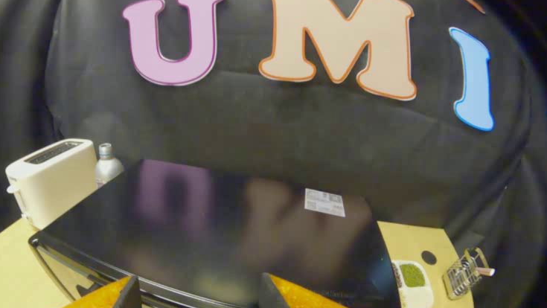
Input: Say whether the shut toaster oven near (214,236) is located less than 10 centimeters from the camera that shot this.
Output: no
Input: Does pixel (71,162) or pixel (94,193) sit farther from the camera?
Output: That would be pixel (71,162).
Input: Out of pixel (360,248) and pixel (304,106), which is closer in?
Output: Pixel (360,248) is in front.
